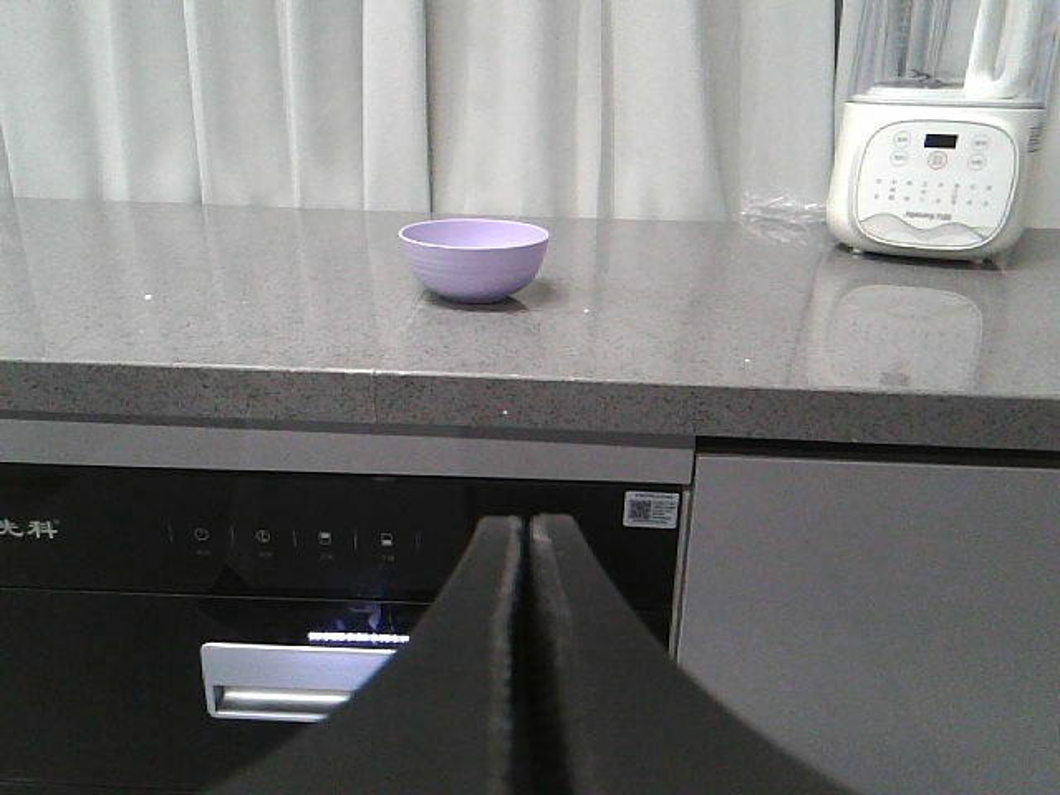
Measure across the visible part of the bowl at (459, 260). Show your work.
True span ~ 11.2 cm
Endpoints: (409, 260), (542, 260)
Apparent span = 542 - 409 = 133 px
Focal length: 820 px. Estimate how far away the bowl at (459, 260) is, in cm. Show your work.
Distance = focal length * true span / apparent span = 820 * 11.2 / 133 = 69.1 cm
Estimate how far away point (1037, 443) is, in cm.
55.9
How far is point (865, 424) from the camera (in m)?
0.559
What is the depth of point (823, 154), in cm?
112.4
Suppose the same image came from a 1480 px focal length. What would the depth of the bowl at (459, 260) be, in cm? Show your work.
Distance = focal length * true span / apparent span = 1480 * 11.2 / 133 = 124.6 cm
